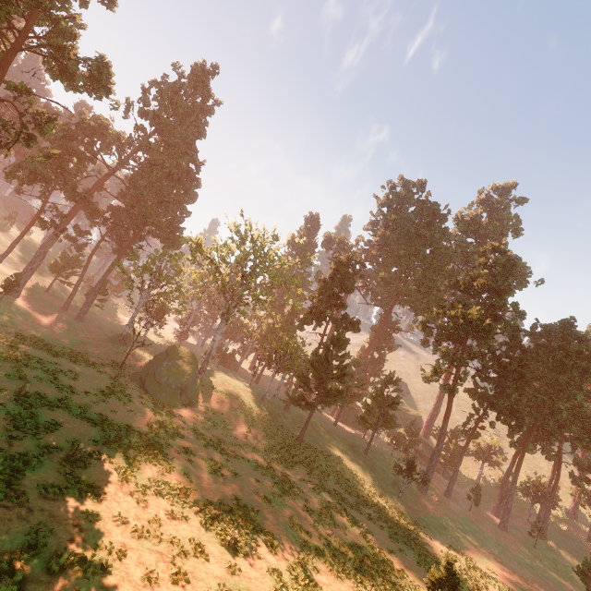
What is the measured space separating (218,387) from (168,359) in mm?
7782

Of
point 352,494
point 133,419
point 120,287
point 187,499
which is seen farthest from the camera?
point 120,287

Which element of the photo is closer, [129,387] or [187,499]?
[187,499]

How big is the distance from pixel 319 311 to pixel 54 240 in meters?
35.8

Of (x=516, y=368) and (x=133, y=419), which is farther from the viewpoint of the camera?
(x=516, y=368)

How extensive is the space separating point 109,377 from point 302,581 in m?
23.2

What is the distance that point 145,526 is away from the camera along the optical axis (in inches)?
523

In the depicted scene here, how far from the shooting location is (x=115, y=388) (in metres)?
26.1

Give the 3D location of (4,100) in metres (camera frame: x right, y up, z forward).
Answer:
(-22.55, 15.12, 22.88)

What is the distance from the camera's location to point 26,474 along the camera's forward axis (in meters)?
12.5

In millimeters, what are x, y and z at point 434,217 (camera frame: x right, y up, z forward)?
(28513, 16009, 60625)

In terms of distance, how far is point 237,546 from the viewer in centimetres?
1511

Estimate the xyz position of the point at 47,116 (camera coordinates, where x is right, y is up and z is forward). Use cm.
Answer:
(-1919, 1383, 2288)

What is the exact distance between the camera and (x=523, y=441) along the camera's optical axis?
44844 mm

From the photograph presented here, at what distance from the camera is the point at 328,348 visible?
3650 cm

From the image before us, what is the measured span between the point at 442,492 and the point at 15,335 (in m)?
53.5

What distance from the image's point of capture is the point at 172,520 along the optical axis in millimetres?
14633

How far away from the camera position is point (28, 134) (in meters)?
22.5

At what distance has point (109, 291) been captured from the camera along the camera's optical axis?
7181cm

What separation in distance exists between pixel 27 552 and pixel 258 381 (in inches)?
1690

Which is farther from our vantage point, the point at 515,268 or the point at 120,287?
the point at 120,287

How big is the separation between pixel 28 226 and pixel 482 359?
64106 millimetres

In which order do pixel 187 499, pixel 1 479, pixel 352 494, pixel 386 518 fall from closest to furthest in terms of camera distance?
pixel 1 479
pixel 187 499
pixel 386 518
pixel 352 494
